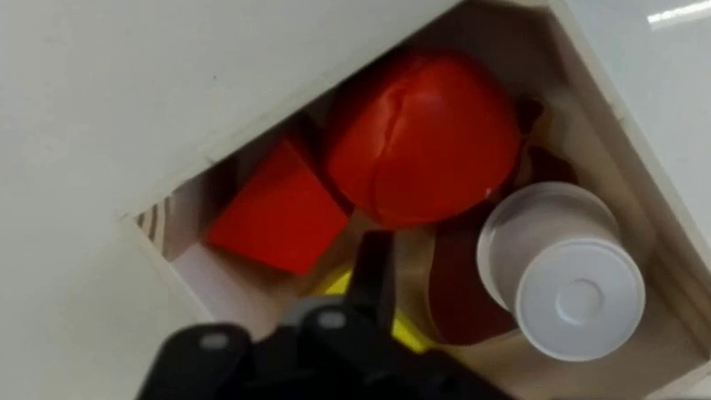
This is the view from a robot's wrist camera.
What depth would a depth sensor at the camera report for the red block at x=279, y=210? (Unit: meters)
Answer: 0.197 meters or so.
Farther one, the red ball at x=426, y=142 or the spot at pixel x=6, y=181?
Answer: Farther: the spot at pixel x=6, y=181
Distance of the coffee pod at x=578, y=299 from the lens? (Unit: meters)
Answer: I'd say 0.176 meters.
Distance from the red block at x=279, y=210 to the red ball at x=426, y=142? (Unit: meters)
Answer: They're about 0.048 meters apart.
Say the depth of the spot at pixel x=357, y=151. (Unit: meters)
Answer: I'd say 0.185 meters.
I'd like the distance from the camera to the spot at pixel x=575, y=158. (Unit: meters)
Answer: 0.220 meters from the camera.
